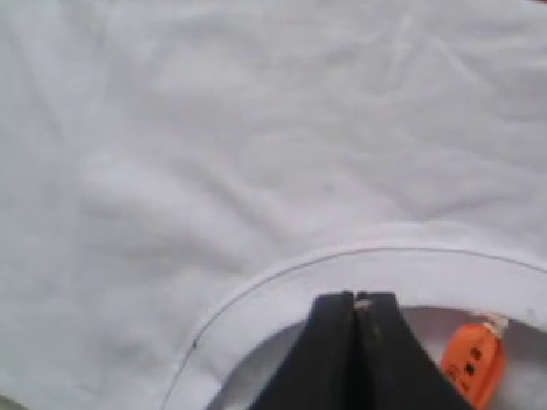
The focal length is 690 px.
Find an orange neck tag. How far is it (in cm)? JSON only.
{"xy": [472, 364], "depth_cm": 19.6}
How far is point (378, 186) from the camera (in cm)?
22.2
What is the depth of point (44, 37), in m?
0.247
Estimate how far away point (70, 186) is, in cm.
25.2
